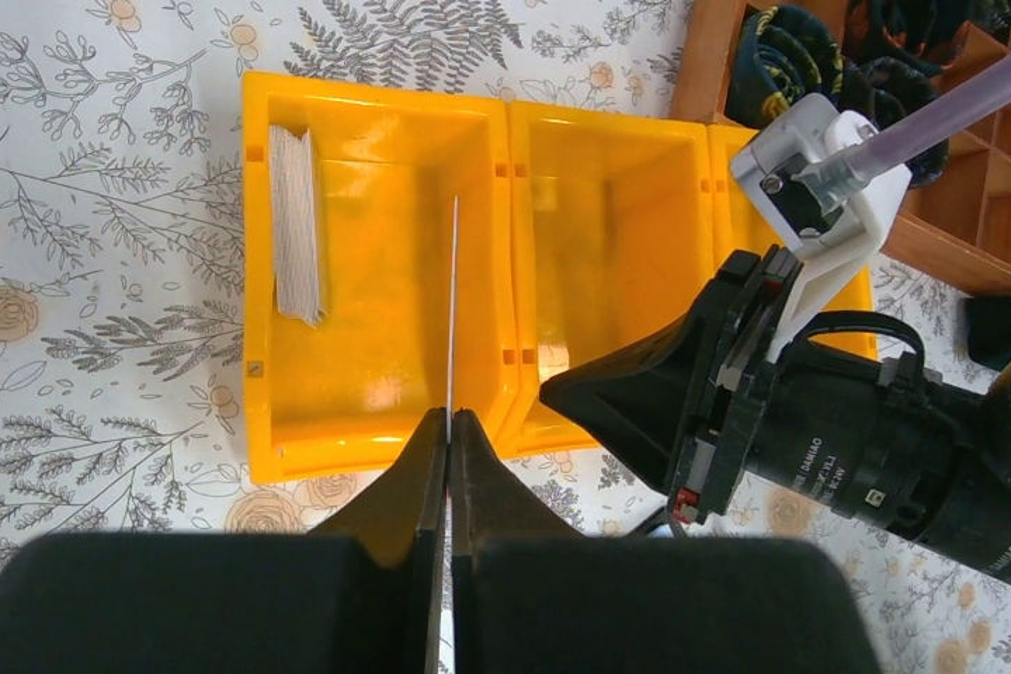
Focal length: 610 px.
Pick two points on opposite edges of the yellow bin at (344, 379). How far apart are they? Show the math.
Actual size ≈ 11.7 cm
Opposite edges: (246, 276), (509, 276)
Apparent size = 509 - 246 = 263 px
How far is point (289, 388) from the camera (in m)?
0.32
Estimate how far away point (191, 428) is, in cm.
30.8
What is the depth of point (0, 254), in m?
0.28
